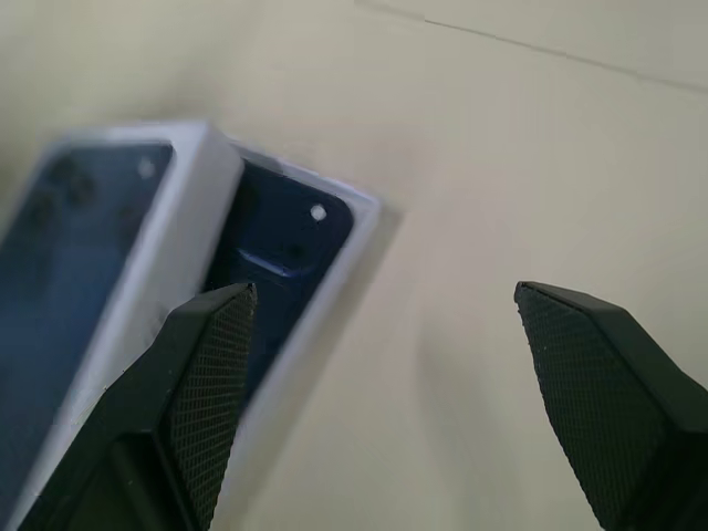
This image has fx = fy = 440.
Looking through the camera, the spot at pixel [184, 393] is about 2.4 inches away.
The spot at pixel [167, 358] sits 2.6 inches from the camera.
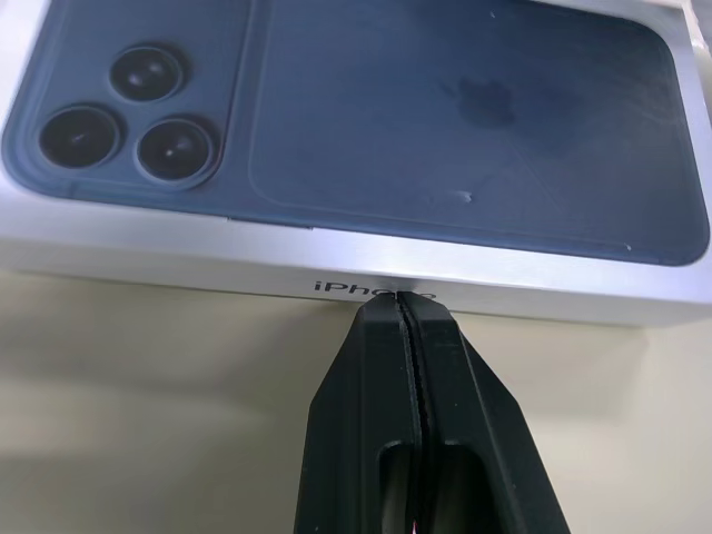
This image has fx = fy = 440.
Looking through the camera, the spot at pixel [495, 224] is about 3.6 inches away.
The spot at pixel [167, 287] sits 4.0 inches from the camera.
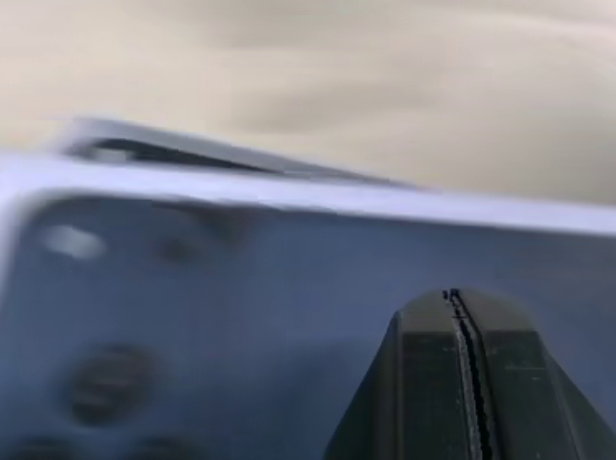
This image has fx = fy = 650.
Looking through the camera, the spot at pixel [603, 60] is about 12.4 inches away.
The spot at pixel [116, 122] sits 8.8 inches from the camera.
